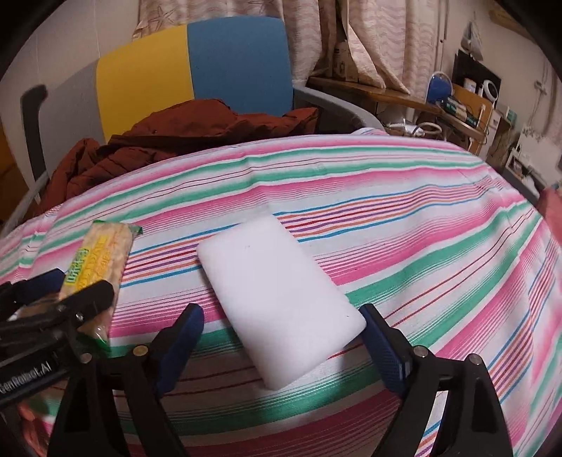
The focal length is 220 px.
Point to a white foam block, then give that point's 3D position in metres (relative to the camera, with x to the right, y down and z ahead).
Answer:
[281, 298], at (0.001, 0.025, 0.104)

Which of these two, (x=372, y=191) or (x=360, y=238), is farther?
(x=372, y=191)

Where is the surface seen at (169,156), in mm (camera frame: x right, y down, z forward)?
(-193, -158, 322)

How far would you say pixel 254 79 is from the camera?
0.610 m

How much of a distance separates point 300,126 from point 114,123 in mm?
681

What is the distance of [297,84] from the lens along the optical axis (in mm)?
781

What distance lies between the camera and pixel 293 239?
0.130 meters

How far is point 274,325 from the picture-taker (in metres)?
0.095

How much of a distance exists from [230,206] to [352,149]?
7.15 inches

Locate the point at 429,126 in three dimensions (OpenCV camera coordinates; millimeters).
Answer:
(614, -491, 627)

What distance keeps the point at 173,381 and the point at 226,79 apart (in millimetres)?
833

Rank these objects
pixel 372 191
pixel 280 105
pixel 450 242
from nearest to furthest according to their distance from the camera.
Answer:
1. pixel 450 242
2. pixel 372 191
3. pixel 280 105

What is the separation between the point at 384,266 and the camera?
5.32 inches

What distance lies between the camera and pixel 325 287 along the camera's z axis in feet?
0.351

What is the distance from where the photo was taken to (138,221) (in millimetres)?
167

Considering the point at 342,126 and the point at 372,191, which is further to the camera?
the point at 342,126

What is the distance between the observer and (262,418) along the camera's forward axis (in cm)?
7.8

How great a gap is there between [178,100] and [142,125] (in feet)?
1.234
